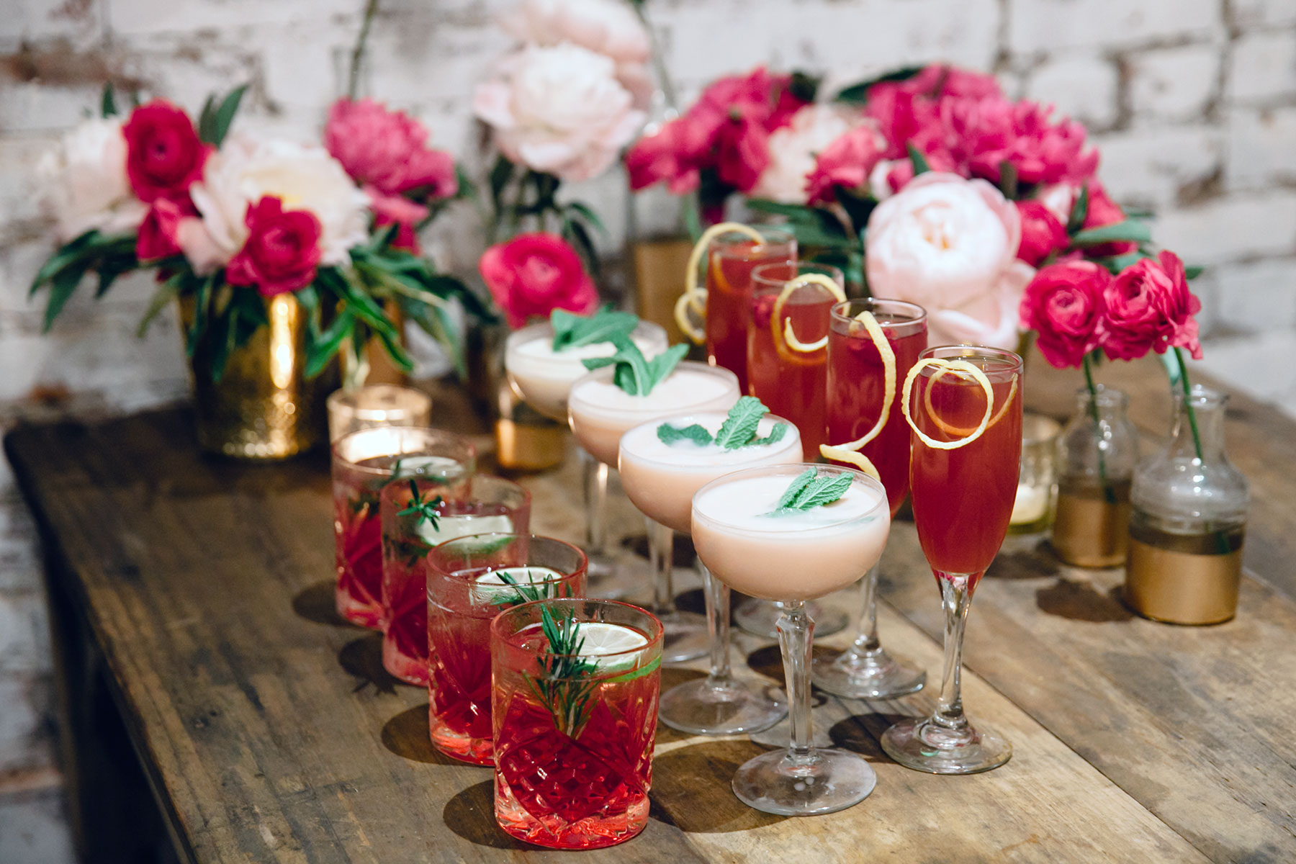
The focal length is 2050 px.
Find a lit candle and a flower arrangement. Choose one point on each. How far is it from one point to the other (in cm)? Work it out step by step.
Lit candle: at (376, 408), depth ~ 150.7 cm
Flower arrangement: at (254, 223), depth ~ 147.5 cm
Difference across the image ~ 15.7 cm
Depth difference = 150.7 - 147.5 = 3.2 cm
Total distance = sqrt(difference across the image**2 + depth difference**2) = sqrt(15.7**2 + 3.2**2) = 16.0 cm
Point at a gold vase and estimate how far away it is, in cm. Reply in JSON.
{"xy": [262, 390], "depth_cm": 160.3}
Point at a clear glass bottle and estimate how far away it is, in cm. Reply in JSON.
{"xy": [1187, 522], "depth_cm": 130.9}
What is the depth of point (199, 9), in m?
1.686
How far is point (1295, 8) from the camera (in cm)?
209.5
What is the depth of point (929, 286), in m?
1.375
